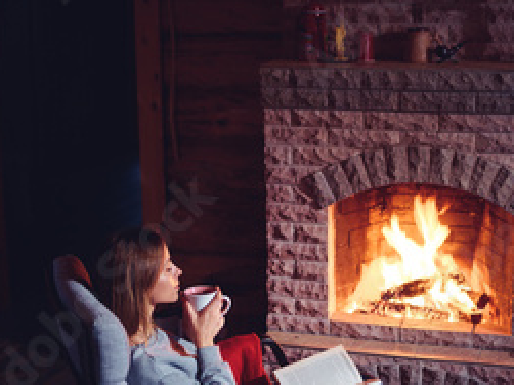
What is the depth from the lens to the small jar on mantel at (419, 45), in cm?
351.6
